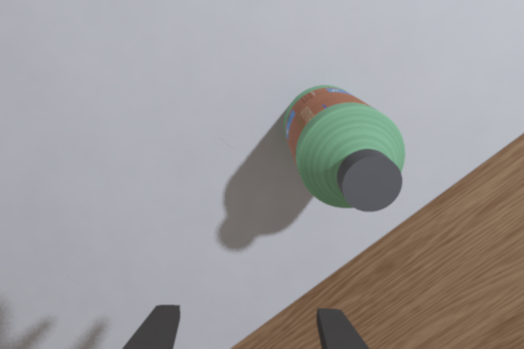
- What translation of the gripper, in its own frame, lands the fingertips on the bottle at <345, 149>?
- 2.0in right, 0.2in up, 4.9in forward.
- Report the distance point <172, 176> lies ahead of the fingertips along the gripper's heading.
- About 9.4in.
- Determine the axial distance between the fingertips and point <228, 93>.
- About 9.4in.
- Estimate how far point <228, 93> sits to the left or right of the gripper tips.
- 0.8in left.
- How far must the arm move sideways so the gripper is aligned with point <192, 217>?
- 2.0in left.
- Quick one: is point <172, 176> leftward of the tool tip?
- Yes.
- How far in front of the tool tip does point <192, 217> sit along the gripper's axis, ignoring sideways offset?
- About 9.4in.
